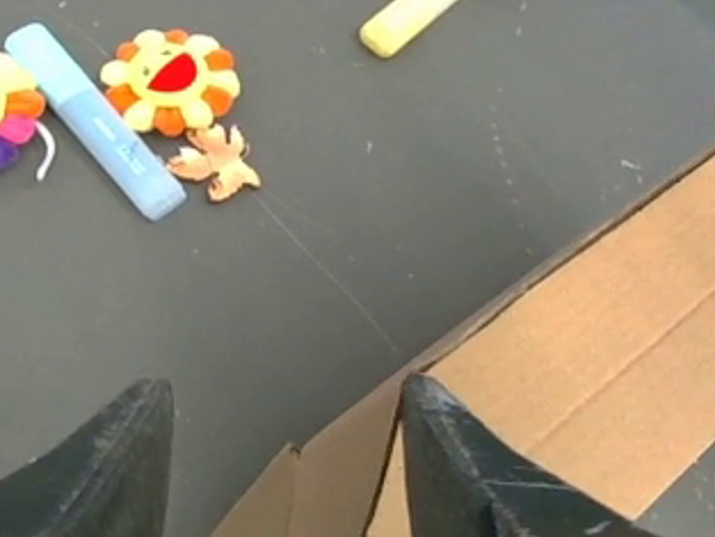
Operator: Tell me how far into the scene the spot at (649, 270) sits, measured from the camera.
A: 25.7 centimetres
B: 43.4 centimetres
Robot: A: 25.7 centimetres
Operator: Can you tell if the spot at (704, 492) is more than 80 centimetres away from the camera?
A: Yes
B: No
Robot: B: No
Operator: What is the depth value of the spot at (311, 309)?
A: 67.9 centimetres
B: 42.6 centimetres
Robot: B: 42.6 centimetres
Operator: Which one is deeper in the image, the spot at (124, 261) or the spot at (496, 126)?
A: the spot at (496, 126)
B: the spot at (124, 261)
Robot: A: the spot at (496, 126)
Operator: distance camera the spot at (5, 257)
A: 24.9 centimetres
B: 16.0 centimetres
C: 60.3 centimetres
D: 38.8 centimetres
Robot: D: 38.8 centimetres
Operator: How far does the camera sit from the spot at (629, 471)?
A: 40.9 centimetres
B: 7.0 centimetres
C: 22.8 centimetres
D: 12.7 centimetres
Robot: C: 22.8 centimetres
